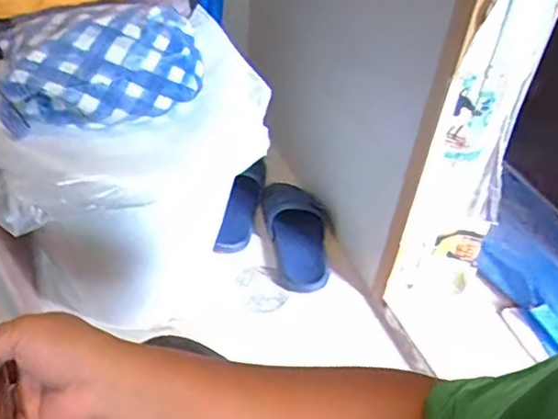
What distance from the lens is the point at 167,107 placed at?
706mm

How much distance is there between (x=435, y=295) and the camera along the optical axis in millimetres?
1094

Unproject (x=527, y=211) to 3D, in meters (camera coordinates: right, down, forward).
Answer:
(0.506, 0.005, 1.245)

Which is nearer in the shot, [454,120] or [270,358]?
[454,120]

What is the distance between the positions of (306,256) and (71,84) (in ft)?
2.049

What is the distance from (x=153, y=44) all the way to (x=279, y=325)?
1.971 feet

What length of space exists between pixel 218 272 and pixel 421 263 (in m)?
0.367

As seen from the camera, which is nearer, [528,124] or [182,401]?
[182,401]

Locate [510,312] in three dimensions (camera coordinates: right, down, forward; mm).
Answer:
(406, 181, 1070)

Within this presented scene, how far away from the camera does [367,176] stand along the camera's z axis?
1579 millimetres

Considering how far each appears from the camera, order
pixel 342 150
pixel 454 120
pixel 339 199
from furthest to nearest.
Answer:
pixel 339 199 → pixel 342 150 → pixel 454 120

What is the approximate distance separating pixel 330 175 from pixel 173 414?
4.075ft

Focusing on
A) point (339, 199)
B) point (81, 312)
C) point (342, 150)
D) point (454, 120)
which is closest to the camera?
point (454, 120)

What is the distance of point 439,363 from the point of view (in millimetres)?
1174

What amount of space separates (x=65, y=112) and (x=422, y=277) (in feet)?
2.208

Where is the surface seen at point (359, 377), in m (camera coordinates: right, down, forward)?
(0.057, 0.120, 0.431)

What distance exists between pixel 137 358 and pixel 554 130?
1029 mm

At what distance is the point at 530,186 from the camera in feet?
4.088

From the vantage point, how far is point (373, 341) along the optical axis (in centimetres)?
109.7

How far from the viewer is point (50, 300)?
3.432 feet

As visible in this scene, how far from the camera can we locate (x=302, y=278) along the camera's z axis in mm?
1127

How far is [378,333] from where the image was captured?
1101 mm

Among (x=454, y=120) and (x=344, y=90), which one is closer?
(x=454, y=120)
